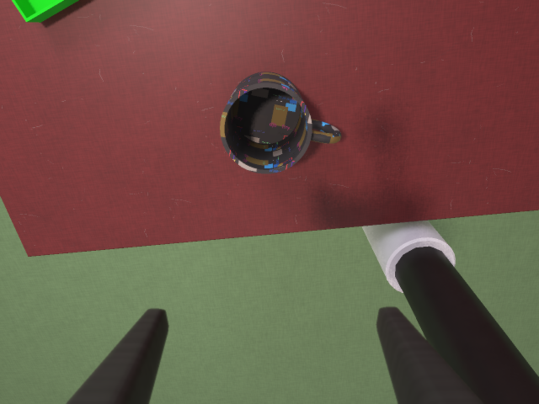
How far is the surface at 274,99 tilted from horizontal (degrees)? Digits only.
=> 0
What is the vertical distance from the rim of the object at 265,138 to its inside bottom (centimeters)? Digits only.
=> 9
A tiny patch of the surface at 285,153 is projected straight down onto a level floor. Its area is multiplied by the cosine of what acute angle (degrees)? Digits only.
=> 90
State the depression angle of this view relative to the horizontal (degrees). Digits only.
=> 65
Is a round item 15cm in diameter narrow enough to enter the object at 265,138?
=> no
